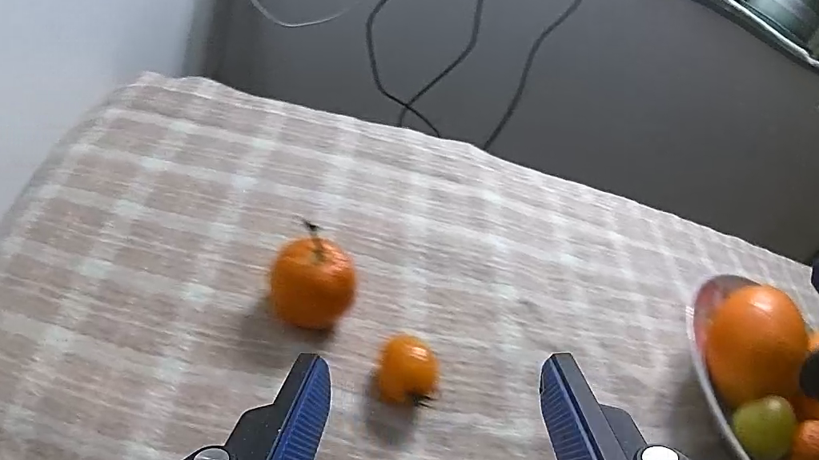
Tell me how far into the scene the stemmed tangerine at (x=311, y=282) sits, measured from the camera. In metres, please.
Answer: Looks like 0.18 m.
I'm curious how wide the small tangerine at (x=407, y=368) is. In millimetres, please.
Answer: Somewhere near 23 mm.
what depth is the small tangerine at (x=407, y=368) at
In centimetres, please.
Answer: I'd say 18 cm.
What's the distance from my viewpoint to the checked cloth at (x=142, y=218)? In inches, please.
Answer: It's about 8 in away.
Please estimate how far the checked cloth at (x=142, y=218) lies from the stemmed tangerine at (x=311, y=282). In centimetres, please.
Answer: approx 10 cm
